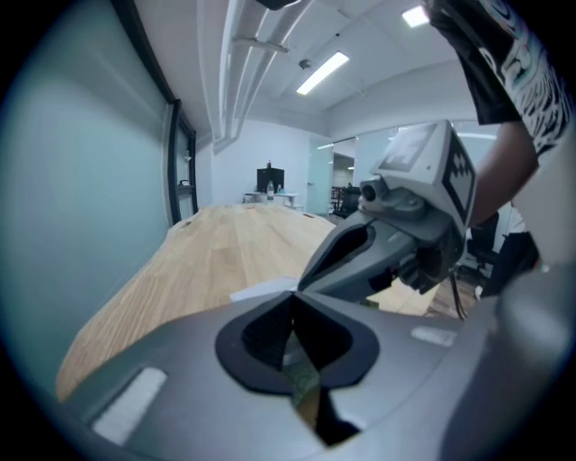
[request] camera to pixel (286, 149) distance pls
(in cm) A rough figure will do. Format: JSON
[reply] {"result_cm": 339}
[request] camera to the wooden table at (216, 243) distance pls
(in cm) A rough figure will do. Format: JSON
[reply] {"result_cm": 40}
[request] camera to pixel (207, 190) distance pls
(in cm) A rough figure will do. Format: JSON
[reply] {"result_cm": 194}
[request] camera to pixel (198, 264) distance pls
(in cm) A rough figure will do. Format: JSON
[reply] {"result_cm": 28}
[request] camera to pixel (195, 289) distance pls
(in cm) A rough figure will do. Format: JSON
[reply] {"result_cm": 20}
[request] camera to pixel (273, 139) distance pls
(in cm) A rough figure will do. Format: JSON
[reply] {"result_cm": 316}
